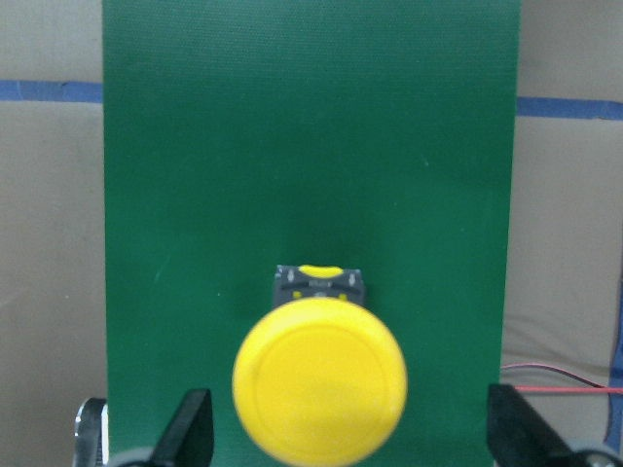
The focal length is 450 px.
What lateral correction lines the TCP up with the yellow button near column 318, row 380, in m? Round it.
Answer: left: 0.01 m
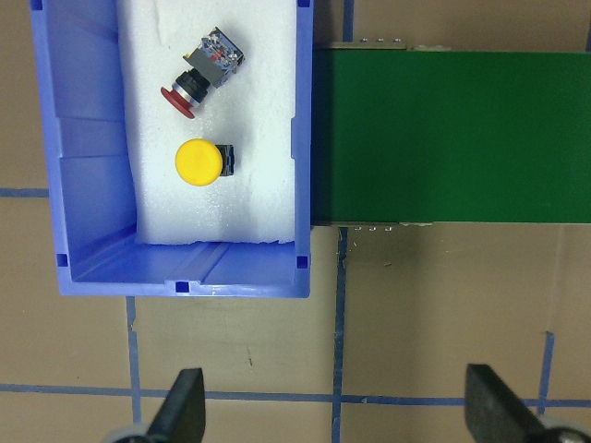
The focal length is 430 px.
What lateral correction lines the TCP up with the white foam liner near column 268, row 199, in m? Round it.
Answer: left: 0.04 m
